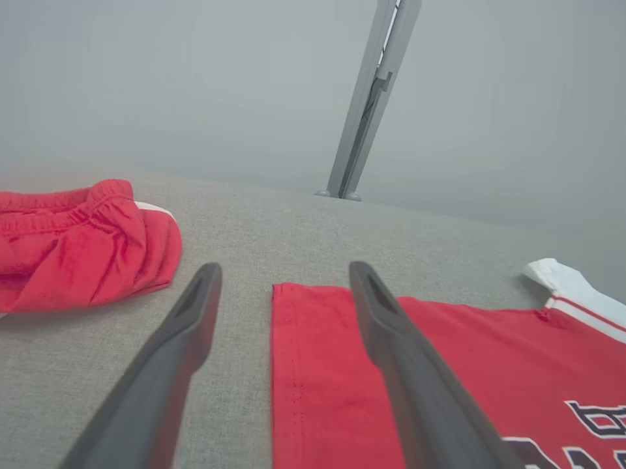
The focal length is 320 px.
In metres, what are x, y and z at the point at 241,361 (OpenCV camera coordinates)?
(-0.047, 0.084, 0.213)

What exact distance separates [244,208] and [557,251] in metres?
0.433

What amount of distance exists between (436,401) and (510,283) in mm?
344

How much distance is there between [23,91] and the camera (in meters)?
0.548

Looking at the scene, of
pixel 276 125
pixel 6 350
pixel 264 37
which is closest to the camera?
pixel 6 350

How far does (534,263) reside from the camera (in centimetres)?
34.5

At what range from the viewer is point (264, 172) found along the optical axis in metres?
0.694

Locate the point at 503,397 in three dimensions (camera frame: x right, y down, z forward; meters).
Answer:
(0.132, 0.114, 0.234)

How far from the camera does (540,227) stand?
0.834 m

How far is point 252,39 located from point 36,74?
403mm

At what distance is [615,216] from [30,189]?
3.836 ft

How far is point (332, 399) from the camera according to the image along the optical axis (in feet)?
0.656

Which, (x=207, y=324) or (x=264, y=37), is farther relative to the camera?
(x=264, y=37)

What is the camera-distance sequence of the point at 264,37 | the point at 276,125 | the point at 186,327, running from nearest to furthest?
the point at 186,327, the point at 264,37, the point at 276,125

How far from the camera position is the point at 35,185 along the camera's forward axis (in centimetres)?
33.0

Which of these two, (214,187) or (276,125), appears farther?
(276,125)

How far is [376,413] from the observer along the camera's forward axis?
7.90 inches

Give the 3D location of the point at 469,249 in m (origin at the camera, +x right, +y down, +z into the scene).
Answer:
(0.188, 0.018, 0.404)

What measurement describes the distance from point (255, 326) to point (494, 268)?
0.284 m

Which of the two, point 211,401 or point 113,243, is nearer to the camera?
point 211,401

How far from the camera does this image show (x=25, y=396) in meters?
0.166

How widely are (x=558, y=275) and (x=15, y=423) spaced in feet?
1.439

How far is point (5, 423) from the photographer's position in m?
0.154
